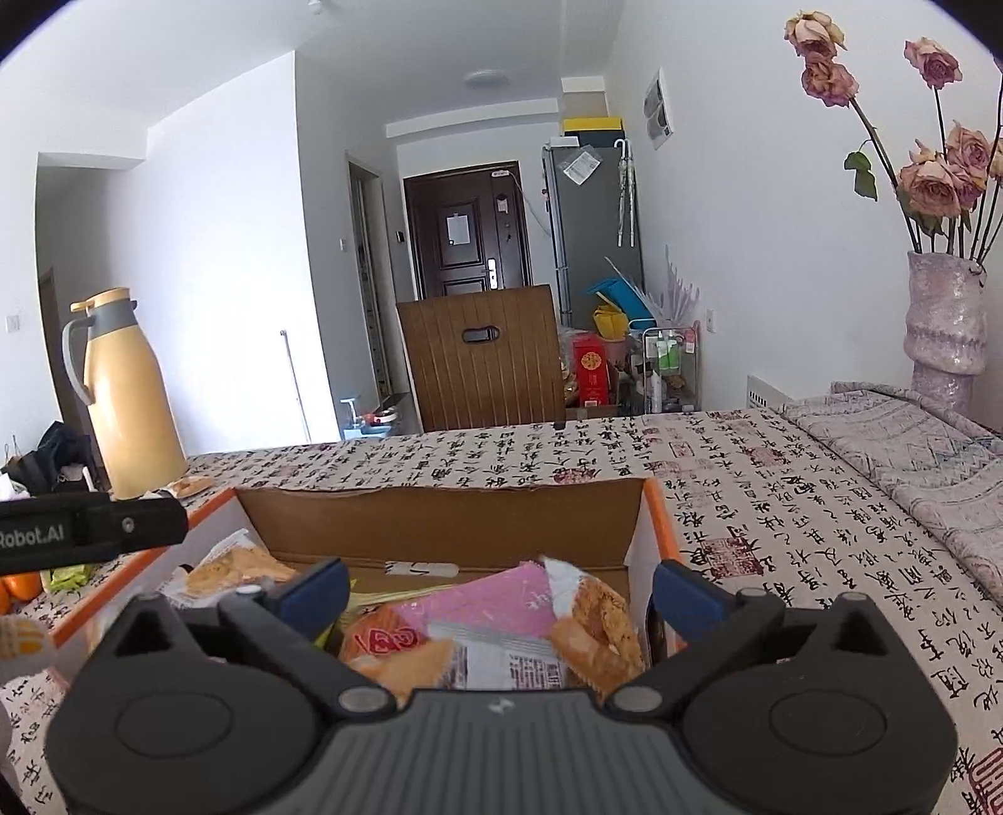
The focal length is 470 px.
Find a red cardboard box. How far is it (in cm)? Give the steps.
Location: (590, 349)
Endpoints: (587, 334), (595, 405)
Span in the image = sqrt((595 - 587)**2 + (405 - 334)**2) = 71 px
Real span ~ 29.6 cm
Distance = focal length * real span / span in the image = 470 * 29.6 / 71 = 195.9 cm
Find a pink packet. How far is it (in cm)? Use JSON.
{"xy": [509, 601], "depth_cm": 22.1}
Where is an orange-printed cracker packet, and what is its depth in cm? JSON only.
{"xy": [381, 632], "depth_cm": 22.8}
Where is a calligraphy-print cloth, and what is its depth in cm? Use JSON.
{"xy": [768, 508], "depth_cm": 34.6}
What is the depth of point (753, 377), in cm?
130.7
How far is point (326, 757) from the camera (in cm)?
4.3
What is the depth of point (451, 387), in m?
1.118
